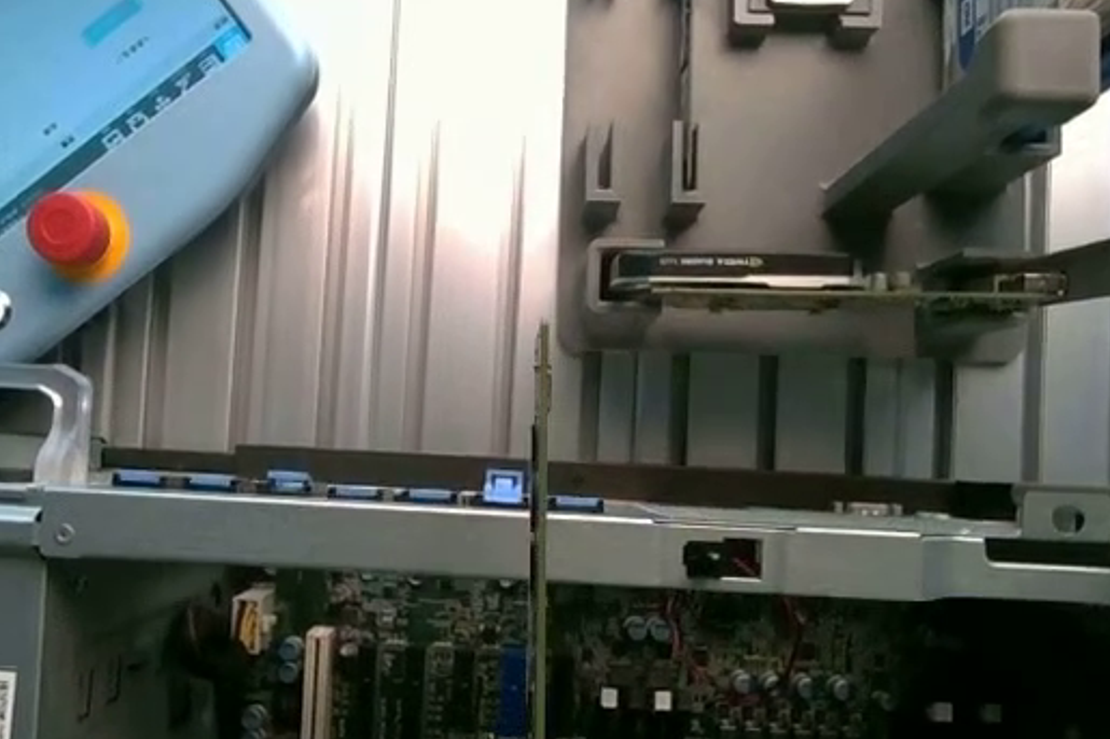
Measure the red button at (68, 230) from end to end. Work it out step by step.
Real size ≈ 2.9 cm
Edge pixels: (60, 266), (77, 195)
Size in the image = √((77 - 60)² + (266 - 195)²) = 73 px
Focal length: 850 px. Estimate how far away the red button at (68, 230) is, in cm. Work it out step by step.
Depth = focal length · real size / size in the image = 850 · 2.9 / 73 = 33.8 cm
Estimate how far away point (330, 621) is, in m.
0.36
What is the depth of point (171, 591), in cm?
30.0
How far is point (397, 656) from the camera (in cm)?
36.0
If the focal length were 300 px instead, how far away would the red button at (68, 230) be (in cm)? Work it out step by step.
Depth = focal length · real size / size in the image = 300 · 2.9 / 73 = 11.9 cm
